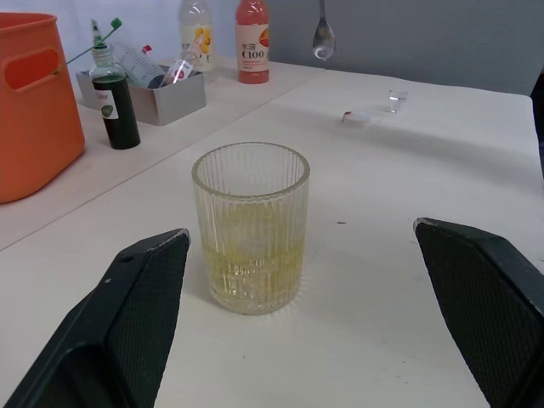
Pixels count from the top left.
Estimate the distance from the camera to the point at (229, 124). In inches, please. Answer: approx. 19.5 inches
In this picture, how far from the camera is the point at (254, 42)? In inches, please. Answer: approx. 24.5 inches
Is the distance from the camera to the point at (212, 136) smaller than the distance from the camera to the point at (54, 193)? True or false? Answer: false
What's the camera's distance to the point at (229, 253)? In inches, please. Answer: approx. 7.8 inches
